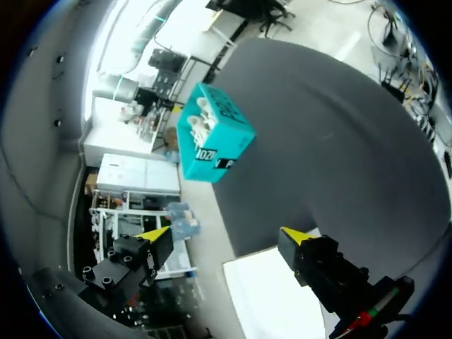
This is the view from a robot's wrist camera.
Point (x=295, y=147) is 0.0 in above the work surface.
